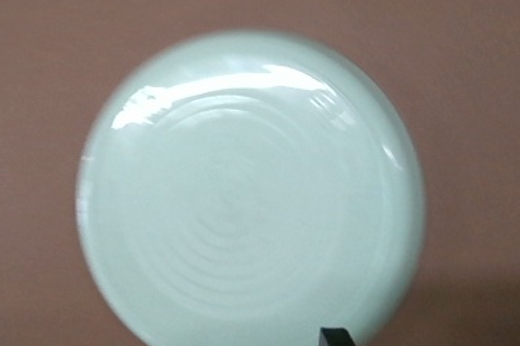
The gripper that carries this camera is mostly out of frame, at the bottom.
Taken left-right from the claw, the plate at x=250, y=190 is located 4 cm to the right.
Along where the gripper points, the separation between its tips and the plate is 11 cm.
